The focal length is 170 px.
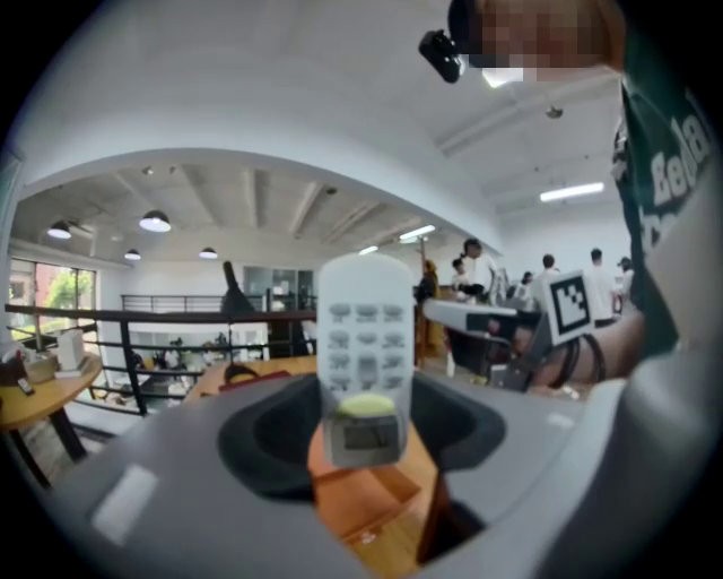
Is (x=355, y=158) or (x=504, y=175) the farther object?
(x=504, y=175)

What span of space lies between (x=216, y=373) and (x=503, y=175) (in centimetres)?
474.3

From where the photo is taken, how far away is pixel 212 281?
466.6 cm

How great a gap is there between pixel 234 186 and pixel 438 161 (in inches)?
166.31

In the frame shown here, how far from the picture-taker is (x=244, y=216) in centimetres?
444.6

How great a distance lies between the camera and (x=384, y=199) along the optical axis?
1686 mm

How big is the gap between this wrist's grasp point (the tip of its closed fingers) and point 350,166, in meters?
1.690

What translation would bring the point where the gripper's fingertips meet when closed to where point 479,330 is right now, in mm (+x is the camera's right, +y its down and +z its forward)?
(111, -11, 42)

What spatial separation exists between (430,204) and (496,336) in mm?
2199

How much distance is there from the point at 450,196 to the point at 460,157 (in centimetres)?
101.8

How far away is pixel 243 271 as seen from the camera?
17.450 feet

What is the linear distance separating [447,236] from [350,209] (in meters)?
3.131

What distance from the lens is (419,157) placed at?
73.96 inches

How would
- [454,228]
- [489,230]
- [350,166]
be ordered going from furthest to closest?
[489,230] > [454,228] > [350,166]

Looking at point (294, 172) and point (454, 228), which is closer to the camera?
point (294, 172)

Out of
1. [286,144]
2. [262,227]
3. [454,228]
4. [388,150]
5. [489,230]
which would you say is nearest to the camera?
[286,144]

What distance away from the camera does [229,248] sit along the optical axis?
16.301 feet

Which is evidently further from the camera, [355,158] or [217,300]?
[217,300]

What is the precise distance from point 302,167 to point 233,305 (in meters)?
1.203

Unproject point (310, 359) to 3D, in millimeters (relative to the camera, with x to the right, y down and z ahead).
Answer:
(-308, 410, 937)

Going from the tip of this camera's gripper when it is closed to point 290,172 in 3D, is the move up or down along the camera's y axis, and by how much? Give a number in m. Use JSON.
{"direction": "up", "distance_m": 1.032}

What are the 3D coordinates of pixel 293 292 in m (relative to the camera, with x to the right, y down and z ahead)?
(-2.904, 0.124, 6.843)

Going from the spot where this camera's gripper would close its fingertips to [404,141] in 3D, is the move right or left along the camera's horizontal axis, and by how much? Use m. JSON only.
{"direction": "right", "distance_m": 0.535}

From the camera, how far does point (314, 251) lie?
267.88 inches

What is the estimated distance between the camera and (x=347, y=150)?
4.353 feet

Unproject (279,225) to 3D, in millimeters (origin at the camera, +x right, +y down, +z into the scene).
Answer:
(-2988, -2302, 5587)

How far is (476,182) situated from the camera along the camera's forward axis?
283.6cm
